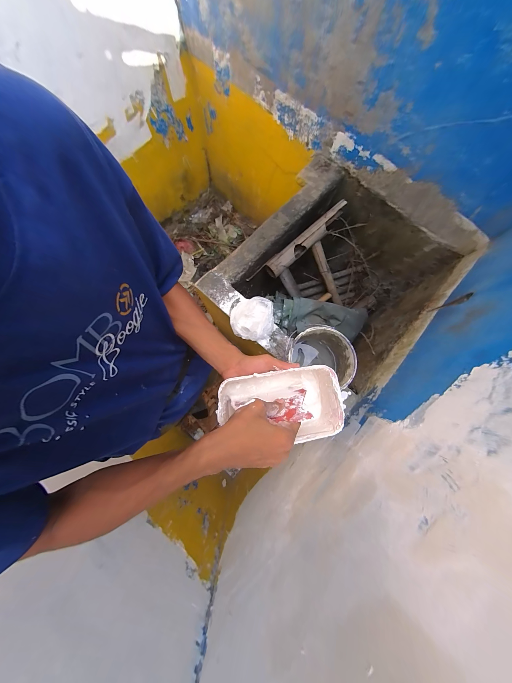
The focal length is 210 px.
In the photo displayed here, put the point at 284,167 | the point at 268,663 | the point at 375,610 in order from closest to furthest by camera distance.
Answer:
the point at 375,610 → the point at 268,663 → the point at 284,167

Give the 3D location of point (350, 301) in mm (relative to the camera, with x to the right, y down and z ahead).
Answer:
(676, -290, 1538)

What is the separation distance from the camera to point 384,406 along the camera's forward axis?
0.598 meters

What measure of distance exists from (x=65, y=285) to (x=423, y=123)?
1.118m

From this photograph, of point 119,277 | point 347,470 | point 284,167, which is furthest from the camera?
point 284,167

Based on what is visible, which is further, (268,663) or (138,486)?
(268,663)

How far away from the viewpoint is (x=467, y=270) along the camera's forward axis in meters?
0.792

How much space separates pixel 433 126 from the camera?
70.3 centimetres

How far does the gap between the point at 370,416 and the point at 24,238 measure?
0.735 meters

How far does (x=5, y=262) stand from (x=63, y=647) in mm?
618

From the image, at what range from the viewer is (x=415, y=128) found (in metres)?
0.734

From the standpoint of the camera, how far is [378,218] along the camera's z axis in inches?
40.84

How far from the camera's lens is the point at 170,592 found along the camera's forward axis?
0.540 metres

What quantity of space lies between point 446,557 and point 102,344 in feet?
1.609

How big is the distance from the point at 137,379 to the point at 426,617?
470 mm

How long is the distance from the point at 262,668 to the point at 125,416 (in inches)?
18.70

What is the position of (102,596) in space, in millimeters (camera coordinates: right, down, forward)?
(-316, 526, 444)

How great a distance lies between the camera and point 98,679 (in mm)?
347

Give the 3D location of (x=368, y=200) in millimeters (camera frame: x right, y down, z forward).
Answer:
(528, -661, 1006)

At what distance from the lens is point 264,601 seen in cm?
43.0

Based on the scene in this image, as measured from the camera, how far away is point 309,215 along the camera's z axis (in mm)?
1148

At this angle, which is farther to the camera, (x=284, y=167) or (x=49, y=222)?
(x=284, y=167)

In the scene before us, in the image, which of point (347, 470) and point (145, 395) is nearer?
point (145, 395)
